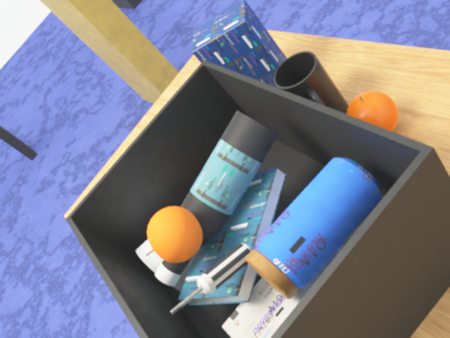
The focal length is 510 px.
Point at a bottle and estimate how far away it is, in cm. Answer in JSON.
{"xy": [223, 182], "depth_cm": 60.8}
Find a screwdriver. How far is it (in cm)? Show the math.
Pixel: (219, 273)
Opposite edges: (170, 312), (250, 248)
Size in the image = √((250 − 170)² + (312 − 248)²) = 102 px
Actual size ≈ 10.9 cm
Depth = focal length × actual size ÷ size in the image = 510 × 10.9 ÷ 102 = 54.5 cm
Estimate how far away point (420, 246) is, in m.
0.469
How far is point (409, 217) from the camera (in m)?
0.443
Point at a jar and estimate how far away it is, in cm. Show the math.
Pixel: (315, 226)
Opposite edges: (266, 280), (366, 170)
Size in the image = √((366 − 266)² + (280 − 170)²) = 149 px
Actual size ≈ 15.1 cm
Depth = focal length × actual size ÷ size in the image = 510 × 15.1 ÷ 149 = 51.7 cm
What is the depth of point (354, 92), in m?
0.768
